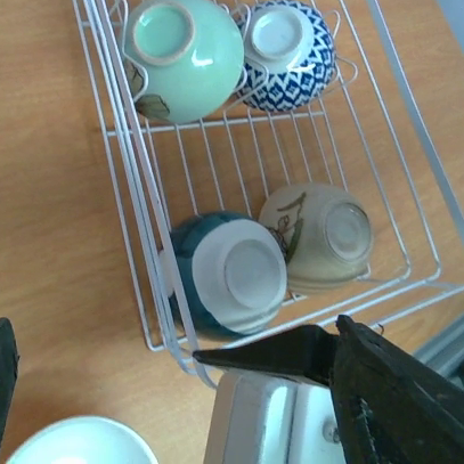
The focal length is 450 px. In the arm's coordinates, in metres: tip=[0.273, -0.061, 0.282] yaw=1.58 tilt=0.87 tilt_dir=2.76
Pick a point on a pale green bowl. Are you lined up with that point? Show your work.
Pale green bowl: pixel (184, 37)
Spot straight below the gripper: (19, 341)
Error right in the image ≈ 0.084 m
Error up in the image ≈ 0.223 m
Image right, in the arm's axes = (cos(yaw), sin(yaw)) = (cos(1.58), sin(1.58)) = (-0.009, 1.000)
Image up, in the arm's axes = (-sin(yaw), cos(yaw)) = (-1.000, -0.009)
Move = error right × image right + error up × image up = 0.084 × (-0.009, 1.000) + 0.223 × (-1.000, -0.009) = (-0.224, 0.082) m
Goal = tip + move = (0.273, -0.061) + (-0.224, 0.082) = (0.049, 0.021) m
Distance to move = √((-0.224)² + 0.082²) = 0.239 m
Lined up (within 0.02 m)? 0.239 ≥ 0.02, so no
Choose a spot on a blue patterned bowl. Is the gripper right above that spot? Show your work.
Blue patterned bowl: pixel (290, 45)
Spot straight below the gripper: (19, 341)
Error right in the image ≈ 0.197 m
Error up in the image ≈ 0.259 m
Image right, in the arm's axes = (cos(yaw), sin(yaw)) = (cos(1.58), sin(1.58)) = (-0.009, 1.000)
Image up, in the arm's axes = (-sin(yaw), cos(yaw)) = (-1.000, -0.009)
Move = error right × image right + error up × image up = 0.197 × (-0.009, 1.000) + 0.259 × (-1.000, -0.009) = (-0.261, 0.195) m
Goal = tip + move = (0.273, -0.061) + (-0.261, 0.195) = (0.012, 0.134) m
Distance to move = √((-0.261)² + 0.195²) = 0.326 m
Lined up (within 0.02 m)? 0.326 ≥ 0.02, so no
